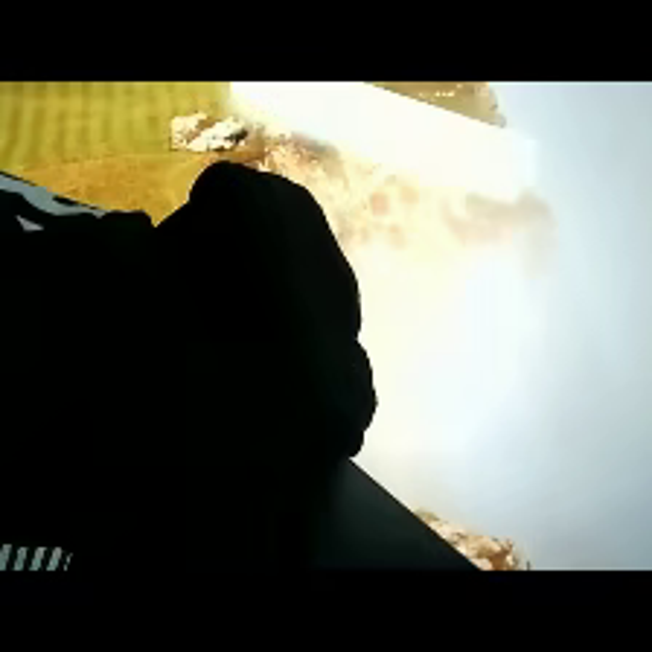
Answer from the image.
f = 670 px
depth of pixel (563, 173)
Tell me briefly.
43.9 centimeters.
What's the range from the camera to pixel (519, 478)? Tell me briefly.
Roughly 45.6 centimeters from the viewpoint.
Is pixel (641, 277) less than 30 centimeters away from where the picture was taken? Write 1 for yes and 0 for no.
0
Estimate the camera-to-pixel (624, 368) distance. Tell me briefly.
About 45.0 centimeters.
